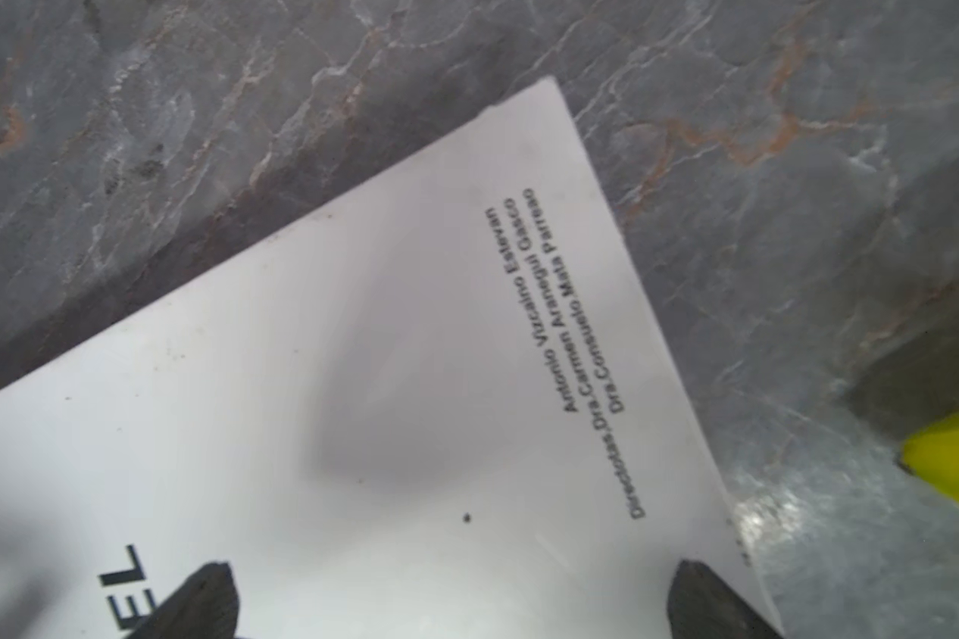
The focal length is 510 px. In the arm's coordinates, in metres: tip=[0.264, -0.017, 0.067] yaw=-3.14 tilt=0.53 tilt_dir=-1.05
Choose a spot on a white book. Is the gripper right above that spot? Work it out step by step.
White book: pixel (391, 417)
Where the gripper would land: (465, 550)
Offset right in the image ≈ -0.016 m
Offset up in the image ≈ 0.027 m
Image right, in the arm's axes = (cos(yaw), sin(yaw)) = (cos(-3.14), sin(-3.14)) = (-1.000, -0.002)
Image up, in the arm's axes = (-sin(yaw), cos(yaw)) = (0.002, -1.000)
Move = offset right × image right + offset up × image up = -0.016 × (-1.000, -0.002) + 0.027 × (0.002, -1.000) = (0.016, -0.027) m
Target = tip + move = (0.264, -0.017) + (0.016, -0.027) = (0.280, -0.044) m
Length of the move = √(0.016² + (-0.027)²) = 0.031 m
Lined up (within 0.02 m)? 0.031 ≥ 0.02, so no
